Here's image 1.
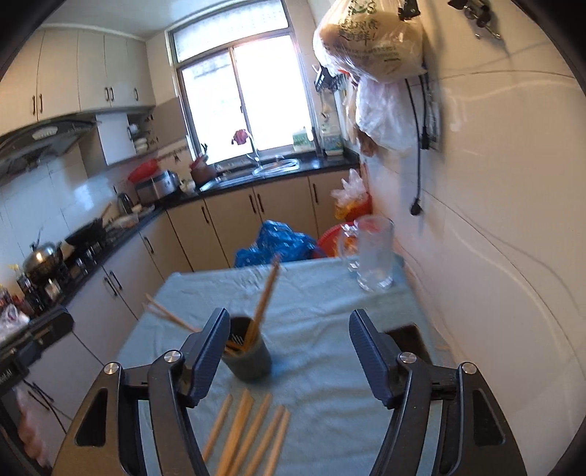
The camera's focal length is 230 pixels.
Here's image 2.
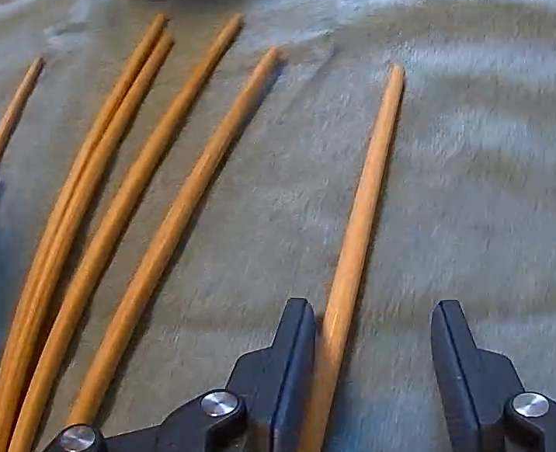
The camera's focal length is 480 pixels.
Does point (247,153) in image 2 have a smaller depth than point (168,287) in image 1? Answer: yes
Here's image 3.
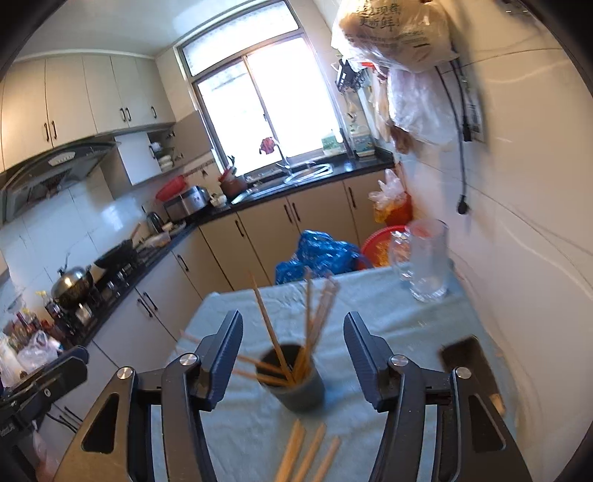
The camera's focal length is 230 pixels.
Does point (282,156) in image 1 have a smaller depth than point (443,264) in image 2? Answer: no
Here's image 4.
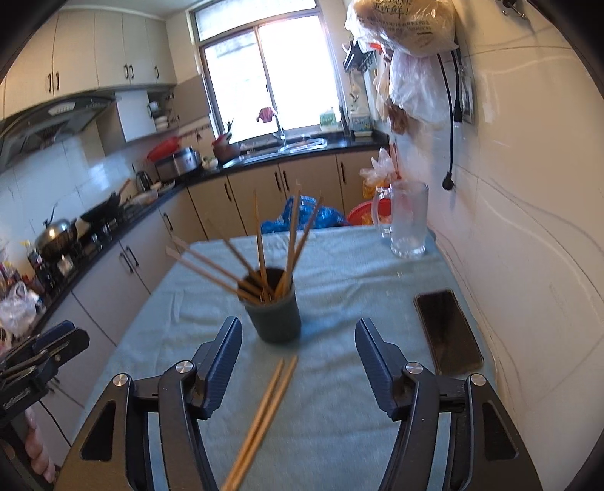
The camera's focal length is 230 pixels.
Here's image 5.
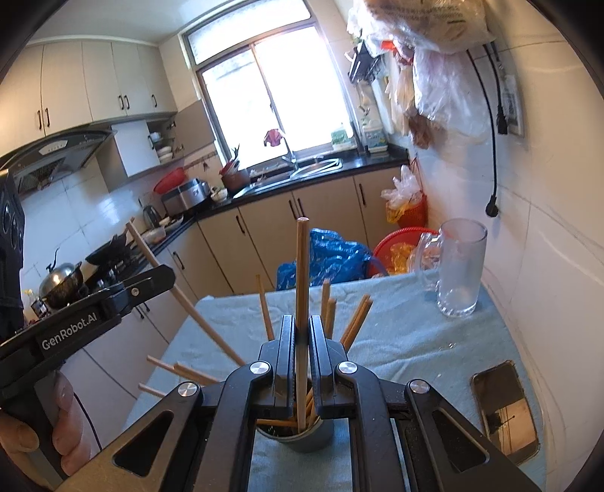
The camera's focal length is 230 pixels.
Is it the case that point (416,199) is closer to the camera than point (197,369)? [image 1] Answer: no
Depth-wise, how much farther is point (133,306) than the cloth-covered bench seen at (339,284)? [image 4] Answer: 56 cm
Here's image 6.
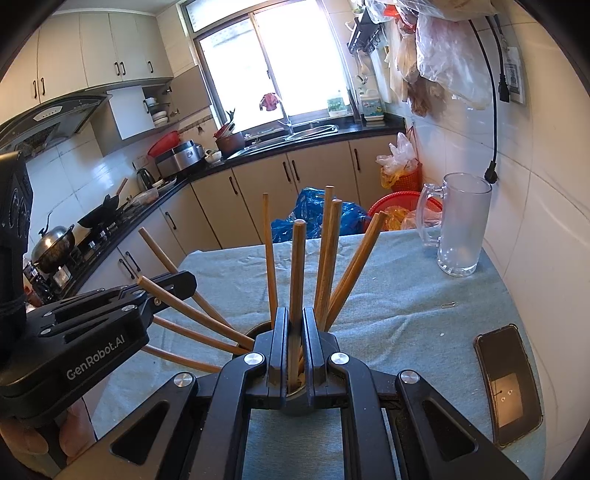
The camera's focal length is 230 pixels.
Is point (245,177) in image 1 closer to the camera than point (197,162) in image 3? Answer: yes
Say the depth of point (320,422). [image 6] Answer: 20 cm
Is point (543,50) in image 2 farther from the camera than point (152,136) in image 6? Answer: no
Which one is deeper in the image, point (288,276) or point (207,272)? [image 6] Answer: point (207,272)
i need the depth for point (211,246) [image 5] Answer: 161 cm
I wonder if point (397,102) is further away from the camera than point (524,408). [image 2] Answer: yes
